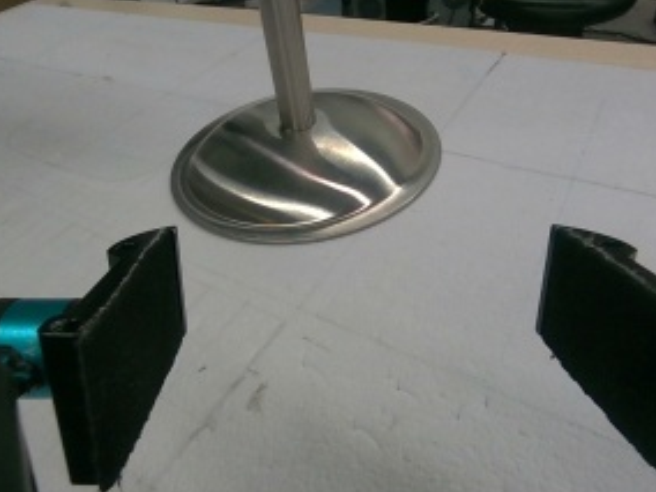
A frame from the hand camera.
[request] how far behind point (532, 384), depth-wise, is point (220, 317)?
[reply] 0.03 m
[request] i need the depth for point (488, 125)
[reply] 0.28 m
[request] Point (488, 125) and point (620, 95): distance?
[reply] 0.08 m
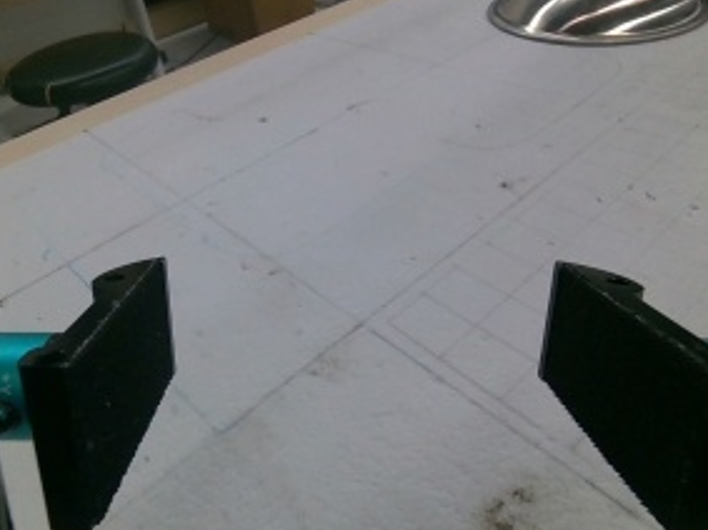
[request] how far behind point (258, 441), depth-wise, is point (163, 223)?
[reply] 0.09 m
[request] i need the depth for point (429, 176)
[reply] 0.27 m
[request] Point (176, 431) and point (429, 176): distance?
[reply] 0.17 m
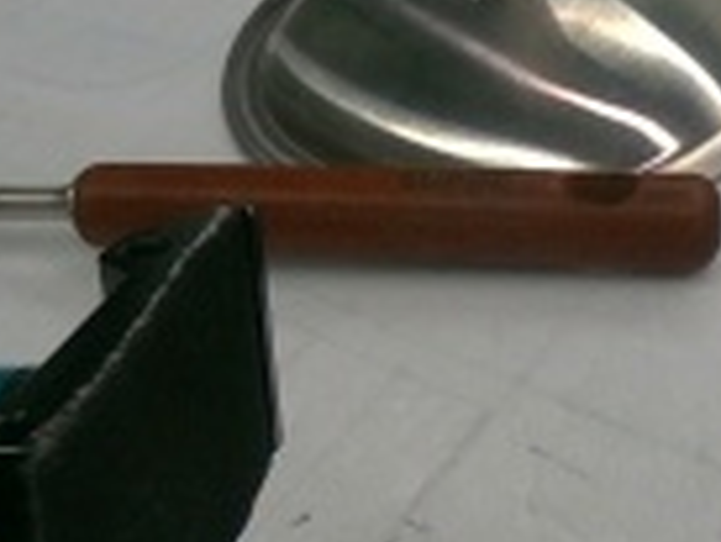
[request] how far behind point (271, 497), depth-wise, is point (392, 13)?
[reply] 0.09 m
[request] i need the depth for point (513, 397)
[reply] 0.19 m
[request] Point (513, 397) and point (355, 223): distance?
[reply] 0.05 m
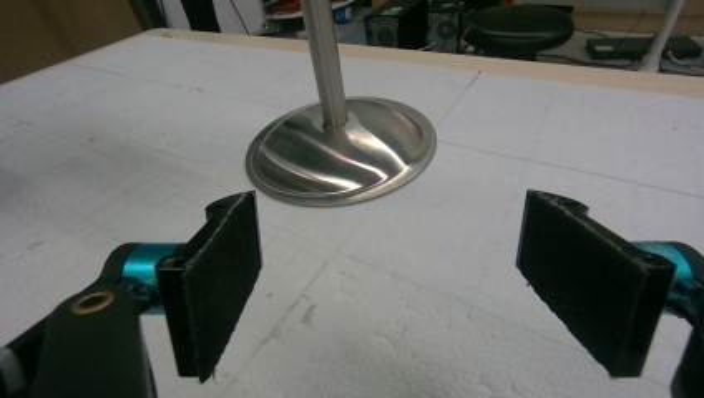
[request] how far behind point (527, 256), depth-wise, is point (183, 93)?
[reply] 0.30 m
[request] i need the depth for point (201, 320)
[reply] 0.07 m
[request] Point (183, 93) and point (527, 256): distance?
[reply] 0.41 m
